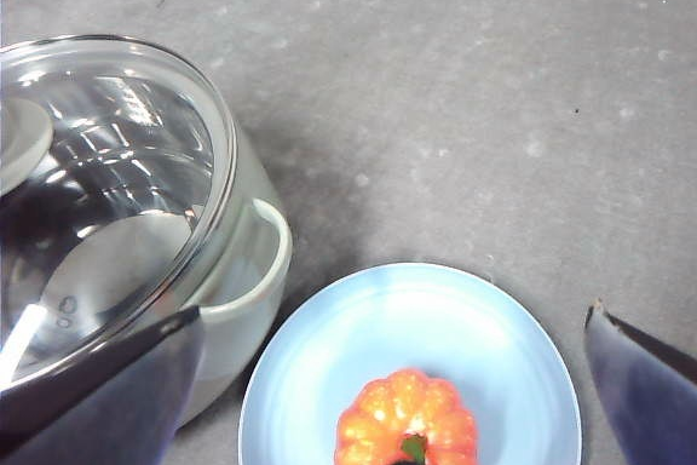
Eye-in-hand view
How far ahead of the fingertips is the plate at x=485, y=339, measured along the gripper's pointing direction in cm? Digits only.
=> 19.0
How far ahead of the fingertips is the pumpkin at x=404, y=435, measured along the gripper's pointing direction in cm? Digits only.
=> 10.7
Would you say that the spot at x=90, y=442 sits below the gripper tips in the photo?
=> yes
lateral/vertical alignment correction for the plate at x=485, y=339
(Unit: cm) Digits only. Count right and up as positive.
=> [+5.9, -13.4]
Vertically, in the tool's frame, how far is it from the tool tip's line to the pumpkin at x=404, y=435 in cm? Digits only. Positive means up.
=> -13.6
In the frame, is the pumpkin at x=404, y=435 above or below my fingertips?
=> below
